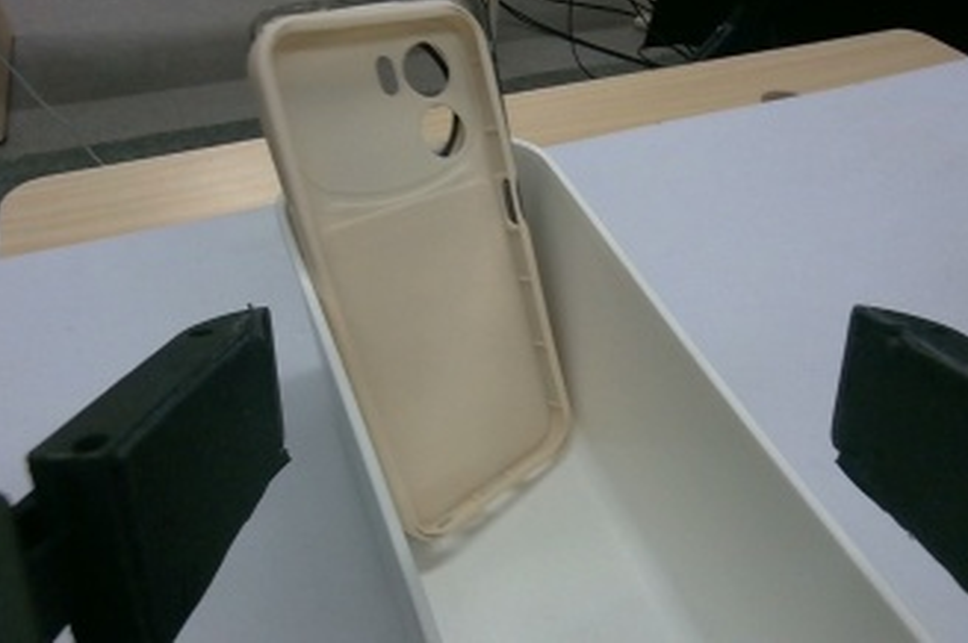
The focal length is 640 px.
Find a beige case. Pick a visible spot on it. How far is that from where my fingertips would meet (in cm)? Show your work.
Where the fingertips would meet: pixel (561, 332), depth ≈ 11.4 cm
Beige case: pixel (370, 72), depth ≈ 19.9 cm
Forward = object depth - fingertip depth = 19.9 - 11.4 = 8.5 cm
Right of the fingertips ≈ -5.2 cm
Down from the fingertips ≈ -7.5 cm
Distance = √(forward² + right² + down²) = √(8.5² + (-5.2)² + (-7.5)²) = 12.5 cm
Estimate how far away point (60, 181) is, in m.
0.384
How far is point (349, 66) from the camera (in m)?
0.196
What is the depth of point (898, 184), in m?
0.417
